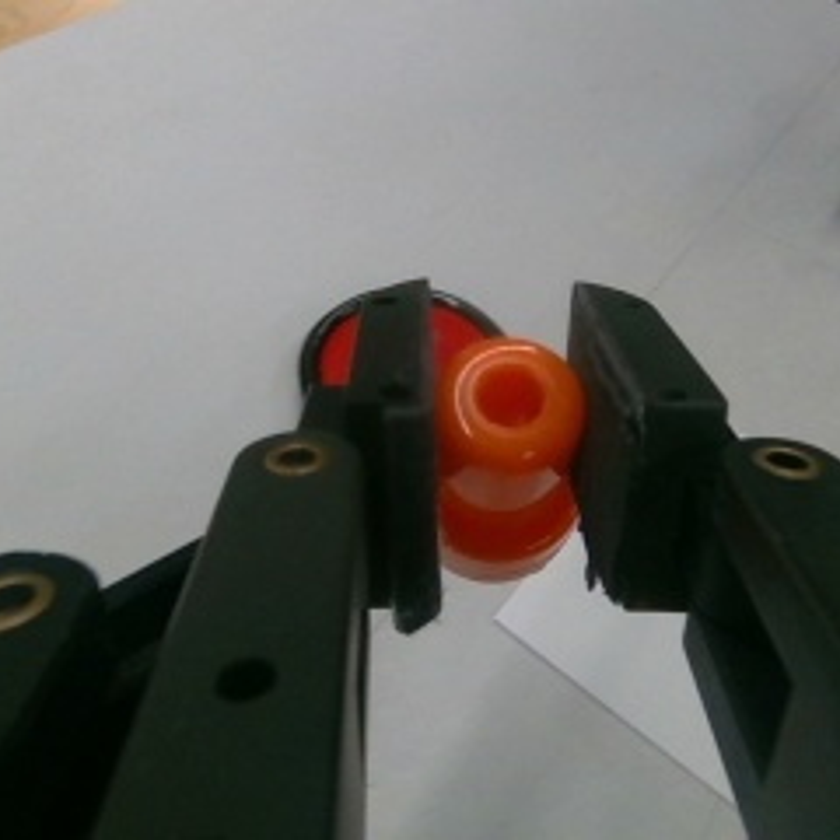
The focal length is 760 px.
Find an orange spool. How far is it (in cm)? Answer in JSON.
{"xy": [505, 383], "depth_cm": 10.3}
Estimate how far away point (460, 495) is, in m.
0.105
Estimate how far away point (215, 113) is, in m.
0.320
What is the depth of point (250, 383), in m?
0.240
